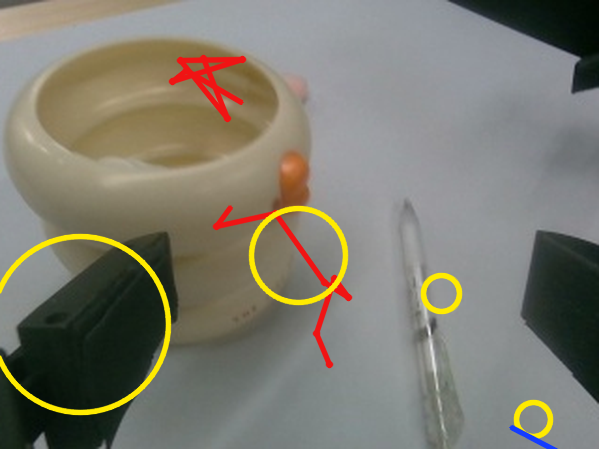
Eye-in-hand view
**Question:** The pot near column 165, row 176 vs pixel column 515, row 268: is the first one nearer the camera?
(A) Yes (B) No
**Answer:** (A) Yes

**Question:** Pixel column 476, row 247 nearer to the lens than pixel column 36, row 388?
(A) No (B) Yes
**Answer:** (A) No

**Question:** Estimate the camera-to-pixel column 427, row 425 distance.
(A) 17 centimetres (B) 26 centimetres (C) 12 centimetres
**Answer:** (A) 17 centimetres

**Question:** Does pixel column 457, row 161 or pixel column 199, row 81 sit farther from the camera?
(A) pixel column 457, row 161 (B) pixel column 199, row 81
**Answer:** (A) pixel column 457, row 161

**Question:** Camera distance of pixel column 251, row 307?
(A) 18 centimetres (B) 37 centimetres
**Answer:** (A) 18 centimetres

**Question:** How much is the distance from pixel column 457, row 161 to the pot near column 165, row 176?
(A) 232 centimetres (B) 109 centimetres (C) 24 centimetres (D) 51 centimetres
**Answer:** (C) 24 centimetres

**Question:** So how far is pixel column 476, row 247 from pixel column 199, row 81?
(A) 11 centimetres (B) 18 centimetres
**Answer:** (B) 18 centimetres

